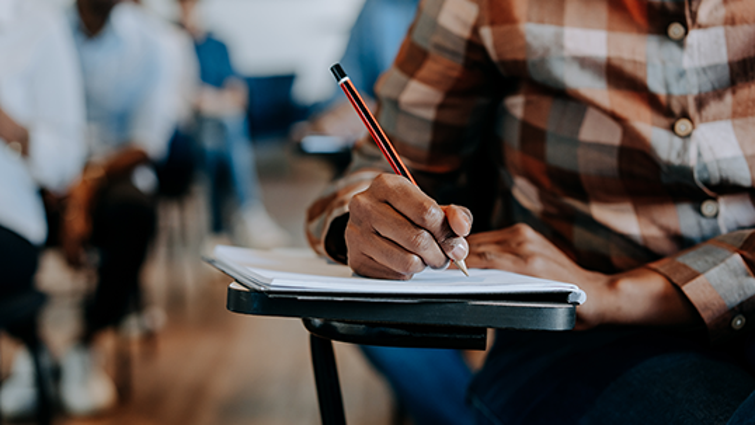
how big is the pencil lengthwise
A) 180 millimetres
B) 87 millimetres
A)

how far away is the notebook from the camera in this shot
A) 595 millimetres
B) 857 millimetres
A)

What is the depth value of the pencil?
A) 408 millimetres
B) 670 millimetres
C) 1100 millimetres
B)

